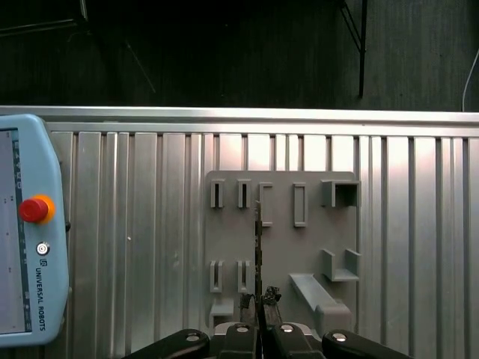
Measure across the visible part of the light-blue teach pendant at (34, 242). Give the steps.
Real span ≈ 29.0 cm
Endpoints: (34, 115), (34, 345)
Span in the image = 345 − 115 = 230 px
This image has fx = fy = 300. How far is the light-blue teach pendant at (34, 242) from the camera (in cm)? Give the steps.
Depth = focal length × real span ÷ span in the image = 300 × 29.0 ÷ 230 = 37.8 cm
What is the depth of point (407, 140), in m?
0.421
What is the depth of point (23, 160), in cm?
37.1
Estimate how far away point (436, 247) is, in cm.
41.5
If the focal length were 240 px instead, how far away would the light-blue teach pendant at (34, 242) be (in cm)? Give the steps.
Depth = focal length × real span ÷ span in the image = 240 × 29.0 ÷ 230 = 30.3 cm
